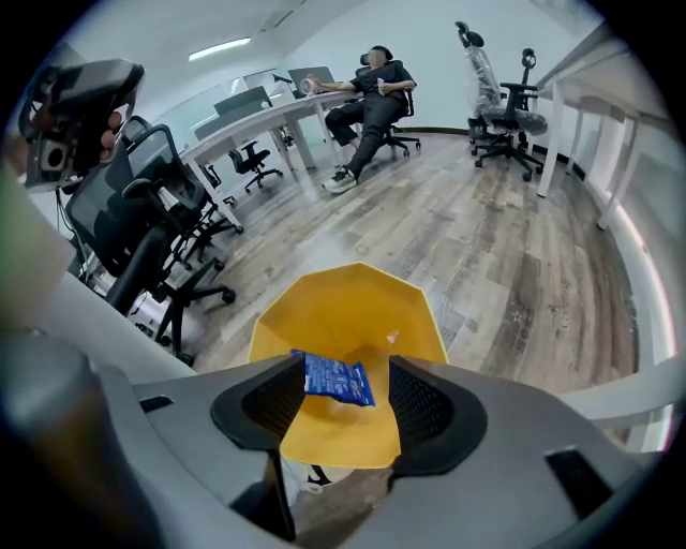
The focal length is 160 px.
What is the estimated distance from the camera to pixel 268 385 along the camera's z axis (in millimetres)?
56

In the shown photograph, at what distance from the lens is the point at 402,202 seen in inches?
31.33

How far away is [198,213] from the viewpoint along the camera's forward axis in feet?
2.888

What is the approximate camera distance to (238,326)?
0.587 metres

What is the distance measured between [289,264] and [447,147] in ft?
6.579

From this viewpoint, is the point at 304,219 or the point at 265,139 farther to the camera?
the point at 265,139

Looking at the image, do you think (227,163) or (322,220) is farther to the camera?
(227,163)

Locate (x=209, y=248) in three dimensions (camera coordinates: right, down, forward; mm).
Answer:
(-1251, -269, 1257)

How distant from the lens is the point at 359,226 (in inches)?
29.67

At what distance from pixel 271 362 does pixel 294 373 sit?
1.5cm

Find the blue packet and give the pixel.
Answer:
[334, 379]

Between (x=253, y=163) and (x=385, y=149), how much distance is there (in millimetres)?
1857

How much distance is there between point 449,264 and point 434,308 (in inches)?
7.04

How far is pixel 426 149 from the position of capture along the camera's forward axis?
4.412 ft

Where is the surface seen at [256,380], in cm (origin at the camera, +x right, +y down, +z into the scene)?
(-3.4, 4.1, 5.4)

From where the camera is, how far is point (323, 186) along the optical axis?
99.8 cm

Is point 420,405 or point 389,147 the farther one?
point 389,147

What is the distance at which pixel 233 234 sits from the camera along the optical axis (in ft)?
4.036

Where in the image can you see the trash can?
[355, 288]
